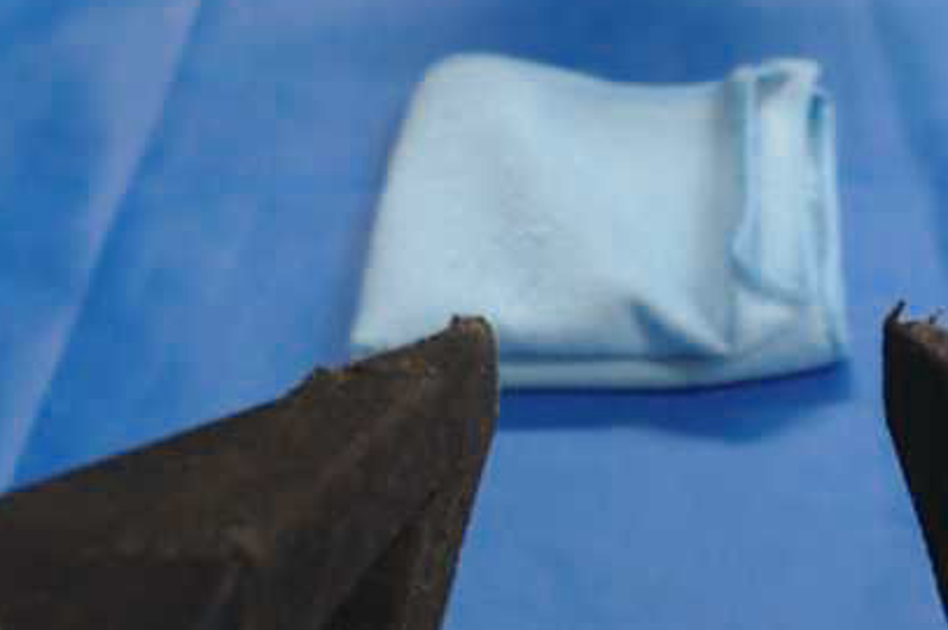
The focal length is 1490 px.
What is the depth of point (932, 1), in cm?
58.6
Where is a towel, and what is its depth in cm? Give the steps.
Position in the image: (640, 234)
Edge pixels: (377, 221), (837, 221)
Apparent size = 837 - 377 = 460 px
Actual size ≈ 14.4 cm
Depth = focal length × actual size / apparent size = 1490 × 14.4 / 460 = 46.6 cm
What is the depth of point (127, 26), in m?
0.592
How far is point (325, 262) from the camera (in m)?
0.483
